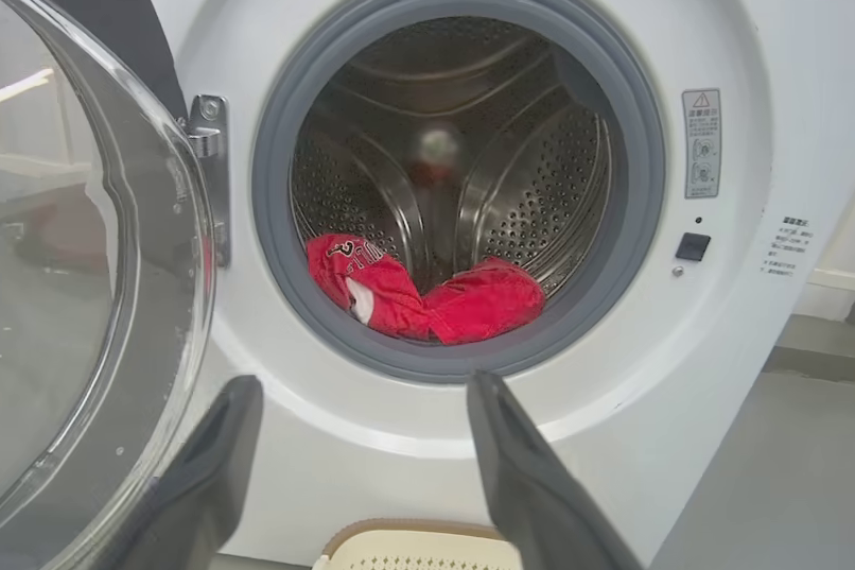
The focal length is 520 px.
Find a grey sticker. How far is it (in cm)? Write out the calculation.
Position in the image: (700, 144)
Edge pixels: (701, 89), (701, 197)
Size in the image = 197 - 89 = 108 px
Real size ~ 7.9 cm
Depth = focal length * real size / size in the image = 520 * 7.9 / 108 = 38.0 cm
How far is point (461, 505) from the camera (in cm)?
53.5
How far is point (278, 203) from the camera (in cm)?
42.6
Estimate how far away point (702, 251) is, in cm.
41.0
